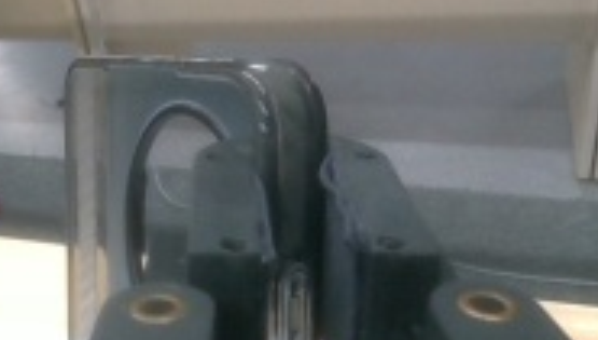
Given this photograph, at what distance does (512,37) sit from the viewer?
152.4 cm

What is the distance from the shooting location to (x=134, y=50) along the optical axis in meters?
1.71

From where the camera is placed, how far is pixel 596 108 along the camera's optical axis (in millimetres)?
1577

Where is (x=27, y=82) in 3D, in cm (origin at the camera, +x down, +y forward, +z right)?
(-29.9, 231.0, -93.2)

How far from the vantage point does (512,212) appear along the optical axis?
1569mm

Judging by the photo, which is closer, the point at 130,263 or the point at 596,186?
the point at 130,263

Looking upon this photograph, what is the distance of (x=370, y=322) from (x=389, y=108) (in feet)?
6.35

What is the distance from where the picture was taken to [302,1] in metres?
1.56

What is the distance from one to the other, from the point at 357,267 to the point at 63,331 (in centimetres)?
33.8

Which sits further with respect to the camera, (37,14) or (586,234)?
(37,14)

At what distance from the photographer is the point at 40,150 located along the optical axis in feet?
6.20

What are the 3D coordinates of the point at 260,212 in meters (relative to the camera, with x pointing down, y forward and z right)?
(0.005, 0.088, -0.005)

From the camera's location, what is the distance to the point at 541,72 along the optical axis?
2124 mm

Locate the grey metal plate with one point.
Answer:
(185, 150)

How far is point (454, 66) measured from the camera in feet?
7.22

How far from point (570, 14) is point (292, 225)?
1510mm

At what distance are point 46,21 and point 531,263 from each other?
1270mm
